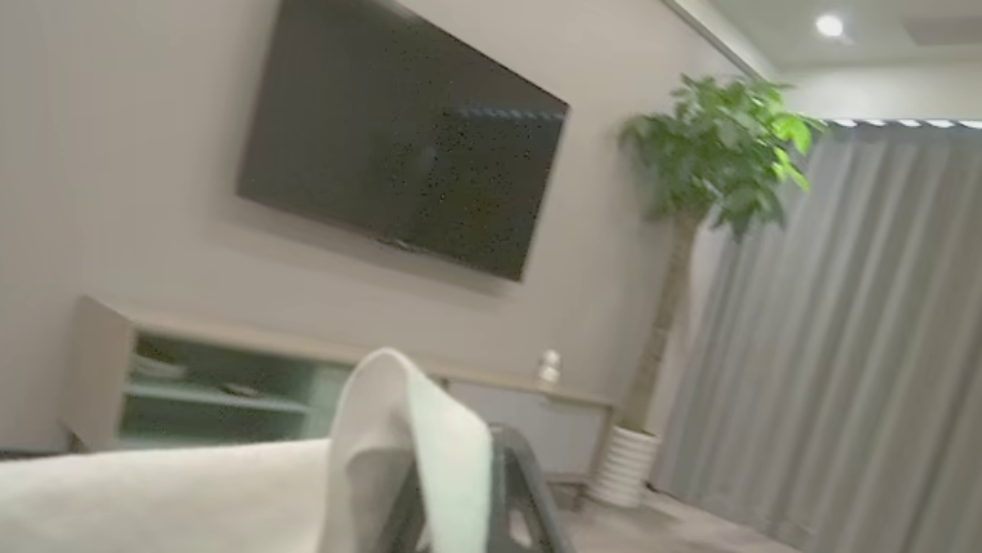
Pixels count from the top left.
Q1. which of the plant seen at (717, 162) and the television seen at (396, 139) does the camera see from farther away
A1. the plant

Q2. How far off is the plant seen at (717, 162) from the television seen at (396, 139)?
A2. around 1.51 m

Q3. Quick one: is the television seen at (396, 139) under 2 m wide?
A3. yes

